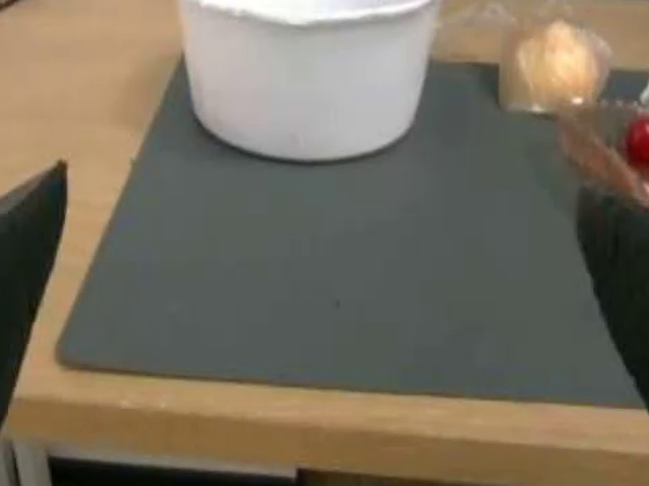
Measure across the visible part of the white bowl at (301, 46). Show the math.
True size: about 18.1 cm
Edges: (184, 46), (430, 46)
Apparent size = 430 - 184 = 246 px
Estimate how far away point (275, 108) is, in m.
0.472
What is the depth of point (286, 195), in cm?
46.0
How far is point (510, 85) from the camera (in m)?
0.571
